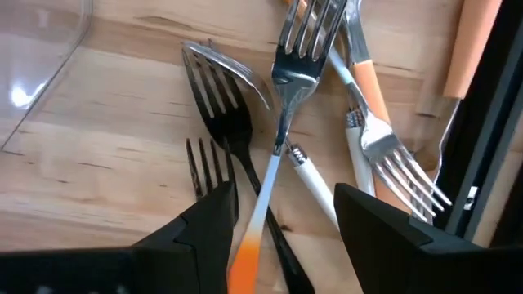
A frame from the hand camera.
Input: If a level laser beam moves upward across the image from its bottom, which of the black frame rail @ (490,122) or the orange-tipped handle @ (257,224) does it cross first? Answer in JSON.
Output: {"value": "the orange-tipped handle"}
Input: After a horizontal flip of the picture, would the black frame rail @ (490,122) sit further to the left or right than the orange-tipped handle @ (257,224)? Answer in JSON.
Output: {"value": "left"}
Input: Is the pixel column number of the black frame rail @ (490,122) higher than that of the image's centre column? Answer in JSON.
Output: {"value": "yes"}
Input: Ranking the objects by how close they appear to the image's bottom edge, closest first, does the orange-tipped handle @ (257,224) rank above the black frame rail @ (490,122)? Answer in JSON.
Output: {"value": "yes"}
